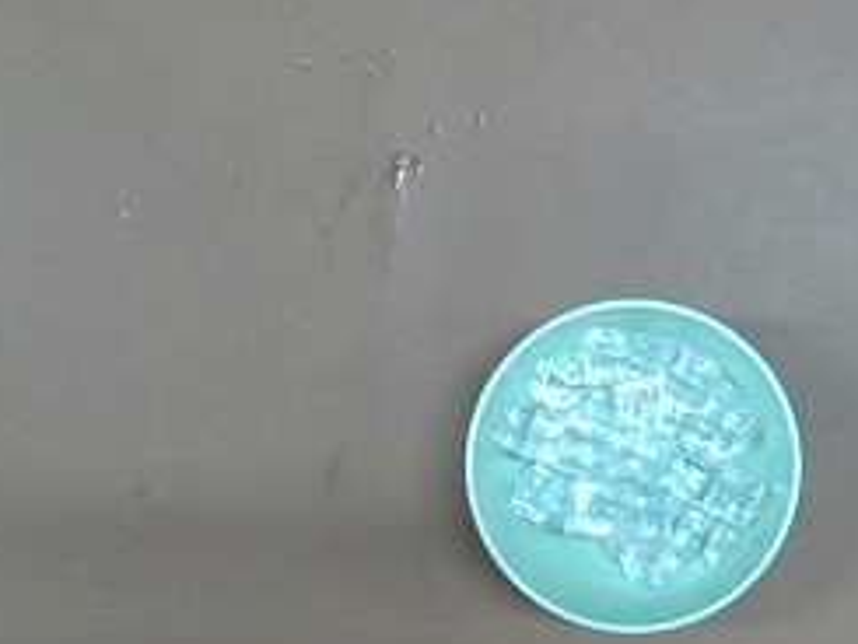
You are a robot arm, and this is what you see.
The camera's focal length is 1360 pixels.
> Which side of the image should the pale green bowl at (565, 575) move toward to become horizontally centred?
left
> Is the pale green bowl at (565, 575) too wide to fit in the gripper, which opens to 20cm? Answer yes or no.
no
